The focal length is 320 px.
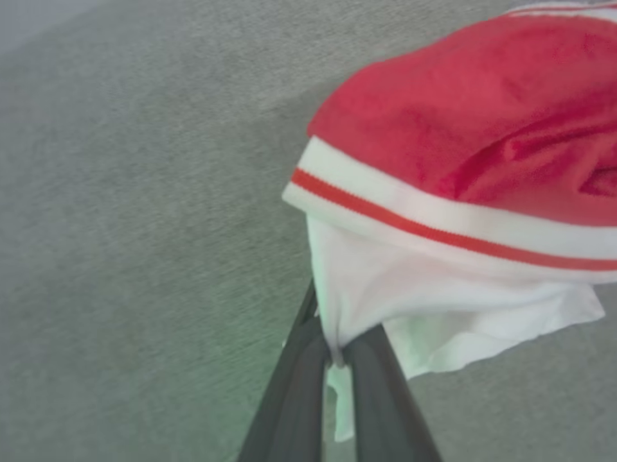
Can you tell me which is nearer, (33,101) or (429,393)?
(429,393)

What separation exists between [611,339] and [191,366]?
0.588 feet

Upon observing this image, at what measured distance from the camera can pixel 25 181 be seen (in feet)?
0.516

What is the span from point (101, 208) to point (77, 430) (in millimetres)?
94

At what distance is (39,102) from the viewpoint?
0.163 meters

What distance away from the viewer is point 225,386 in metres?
0.133

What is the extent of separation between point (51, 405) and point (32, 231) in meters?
0.076

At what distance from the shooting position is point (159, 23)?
6.35 inches

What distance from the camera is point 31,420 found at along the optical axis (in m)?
0.140

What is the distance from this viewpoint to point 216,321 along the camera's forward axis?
13.7cm

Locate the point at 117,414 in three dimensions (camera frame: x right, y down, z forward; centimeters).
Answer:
(-7.8, 7.6, 13.7)

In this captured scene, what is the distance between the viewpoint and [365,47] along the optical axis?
0.146 metres

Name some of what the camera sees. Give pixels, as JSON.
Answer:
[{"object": "red jersey-style shirt", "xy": [497, 141]}]

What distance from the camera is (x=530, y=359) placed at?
12.3cm

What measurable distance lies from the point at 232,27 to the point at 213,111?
46 millimetres

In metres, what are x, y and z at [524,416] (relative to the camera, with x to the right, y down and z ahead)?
(0.089, 0.077, 0.121)

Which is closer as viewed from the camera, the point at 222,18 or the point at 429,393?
the point at 429,393
